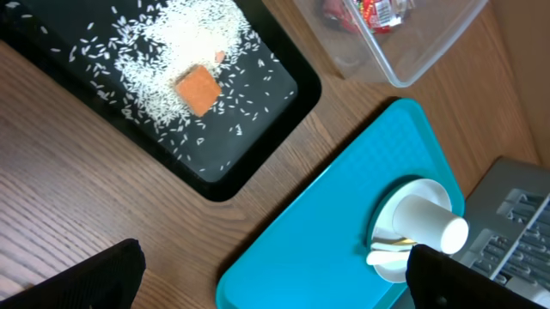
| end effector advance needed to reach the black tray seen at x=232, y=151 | 23.2 centimetres |
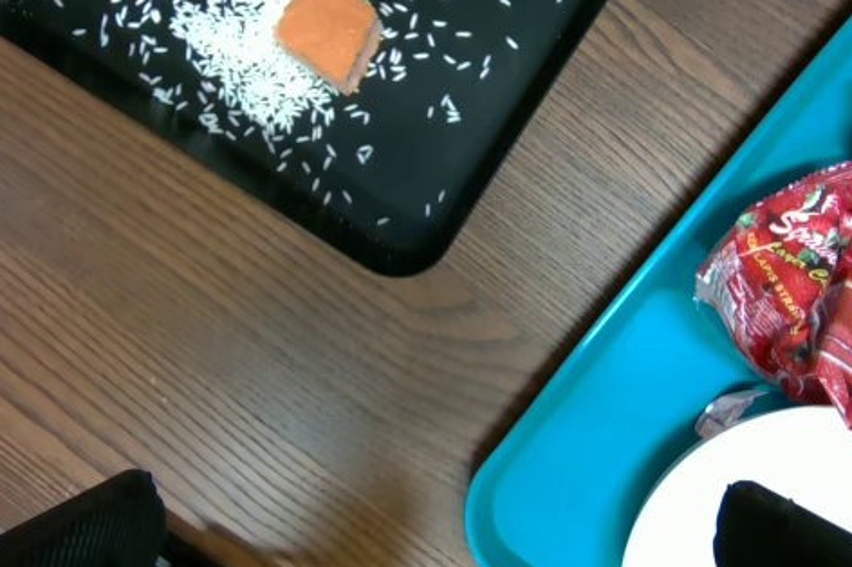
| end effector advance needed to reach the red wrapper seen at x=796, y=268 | 17.4 centimetres |
